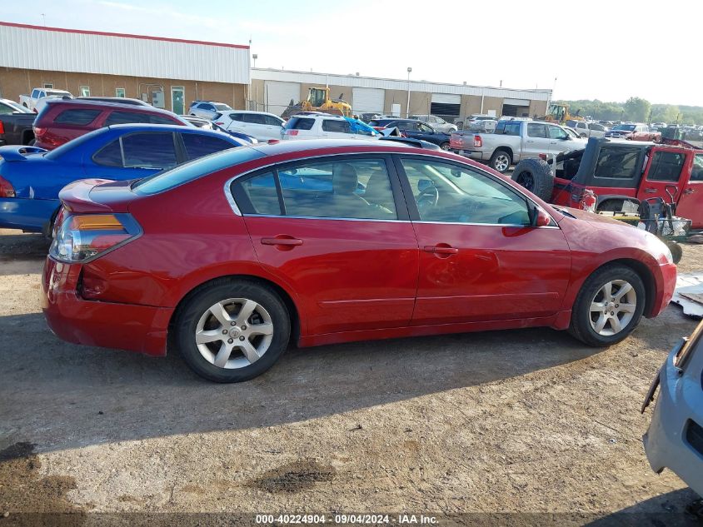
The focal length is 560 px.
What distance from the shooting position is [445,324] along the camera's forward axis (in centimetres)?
427

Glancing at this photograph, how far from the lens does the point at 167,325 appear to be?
11.8 ft

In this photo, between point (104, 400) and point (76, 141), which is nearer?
point (104, 400)

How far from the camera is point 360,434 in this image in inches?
131

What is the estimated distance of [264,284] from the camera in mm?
3746

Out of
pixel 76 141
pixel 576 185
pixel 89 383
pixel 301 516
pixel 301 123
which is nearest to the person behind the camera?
pixel 301 516

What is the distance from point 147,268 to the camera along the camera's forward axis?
3.47 metres

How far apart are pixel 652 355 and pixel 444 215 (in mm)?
2179

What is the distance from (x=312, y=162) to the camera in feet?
12.9

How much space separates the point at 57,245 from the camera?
3.59m

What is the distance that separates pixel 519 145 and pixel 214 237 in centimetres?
1696

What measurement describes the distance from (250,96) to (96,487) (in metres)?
48.8

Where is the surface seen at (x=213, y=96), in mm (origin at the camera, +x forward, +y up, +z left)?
(40649, 12143, 10048)

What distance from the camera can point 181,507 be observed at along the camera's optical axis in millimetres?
2652

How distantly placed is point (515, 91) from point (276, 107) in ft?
90.8

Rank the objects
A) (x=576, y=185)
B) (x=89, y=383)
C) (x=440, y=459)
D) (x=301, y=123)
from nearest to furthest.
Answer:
(x=440, y=459) < (x=89, y=383) < (x=576, y=185) < (x=301, y=123)

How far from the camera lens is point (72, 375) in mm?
3874

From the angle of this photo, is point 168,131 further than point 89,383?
Yes

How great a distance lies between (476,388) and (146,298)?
2.32 meters

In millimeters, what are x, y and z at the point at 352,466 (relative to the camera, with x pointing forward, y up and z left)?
(3021, -1101, -7)

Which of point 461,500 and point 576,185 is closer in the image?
point 461,500

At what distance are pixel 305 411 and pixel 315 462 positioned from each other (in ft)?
1.74

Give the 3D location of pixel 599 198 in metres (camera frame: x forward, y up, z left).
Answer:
(8.39, 0.98, -3.72)
